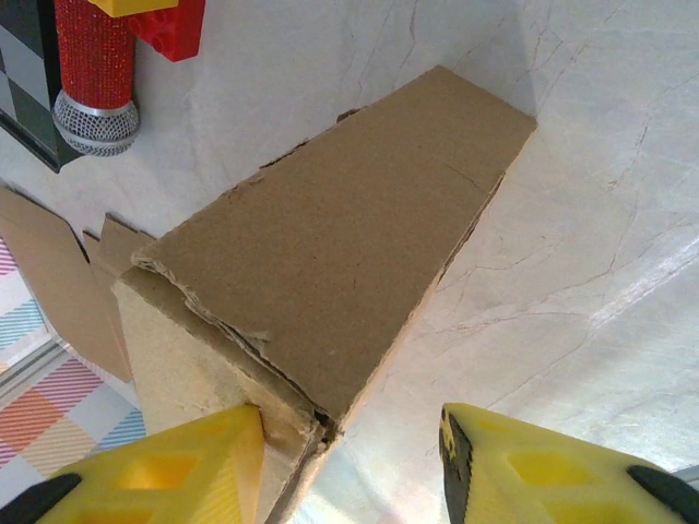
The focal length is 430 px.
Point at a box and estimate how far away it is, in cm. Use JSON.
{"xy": [275, 302], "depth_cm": 8.5}
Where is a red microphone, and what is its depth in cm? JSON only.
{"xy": [95, 115], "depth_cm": 26.7}
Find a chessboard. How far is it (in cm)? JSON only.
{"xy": [30, 68], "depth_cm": 27.2}
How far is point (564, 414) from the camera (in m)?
0.263
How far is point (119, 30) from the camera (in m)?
0.236
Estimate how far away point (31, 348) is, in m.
0.817
